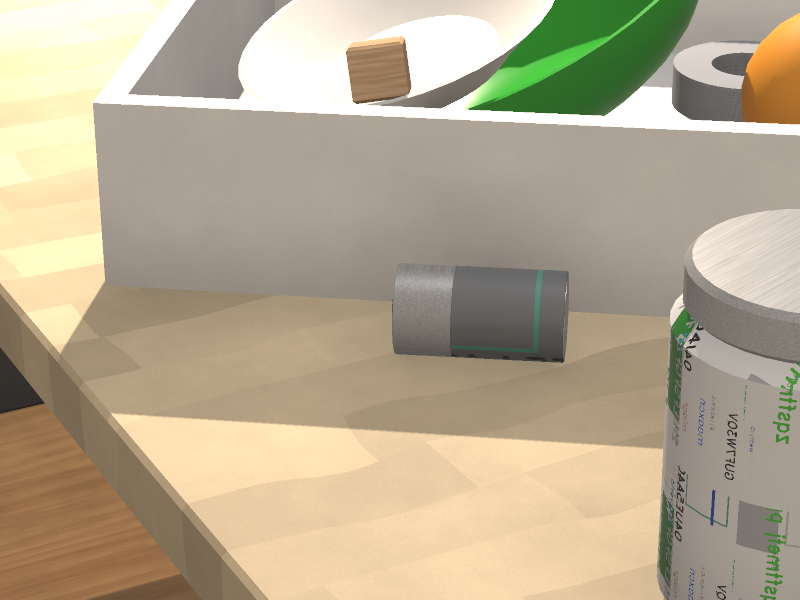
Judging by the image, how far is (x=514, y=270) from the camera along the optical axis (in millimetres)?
797

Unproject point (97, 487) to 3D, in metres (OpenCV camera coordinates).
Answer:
(-0.275, 0.170, 2.034)

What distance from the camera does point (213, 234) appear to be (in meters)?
0.85

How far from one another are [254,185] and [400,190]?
5.5 cm

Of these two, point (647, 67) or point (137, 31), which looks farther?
point (137, 31)

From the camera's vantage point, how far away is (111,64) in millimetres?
1094

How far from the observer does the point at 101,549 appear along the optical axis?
76.30 inches

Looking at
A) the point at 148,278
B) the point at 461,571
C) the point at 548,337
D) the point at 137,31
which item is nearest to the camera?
the point at 461,571

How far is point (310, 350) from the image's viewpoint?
814mm

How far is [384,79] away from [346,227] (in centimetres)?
8.5

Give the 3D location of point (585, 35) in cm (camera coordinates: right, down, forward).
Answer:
(8.4, -12.0, 101.6)

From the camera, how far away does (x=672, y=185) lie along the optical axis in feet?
2.67

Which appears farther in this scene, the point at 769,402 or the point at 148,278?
the point at 148,278

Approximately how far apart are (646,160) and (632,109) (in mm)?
218

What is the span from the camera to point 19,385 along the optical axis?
2.15 metres

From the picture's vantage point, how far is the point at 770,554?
2.018 ft
